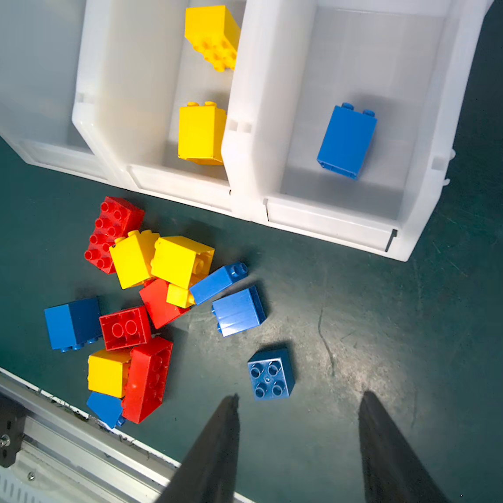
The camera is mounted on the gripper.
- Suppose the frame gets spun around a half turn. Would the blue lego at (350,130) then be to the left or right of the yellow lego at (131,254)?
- Left.
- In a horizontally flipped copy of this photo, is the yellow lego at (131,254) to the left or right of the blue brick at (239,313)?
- Right.
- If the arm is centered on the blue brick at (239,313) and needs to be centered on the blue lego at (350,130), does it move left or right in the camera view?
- Right.
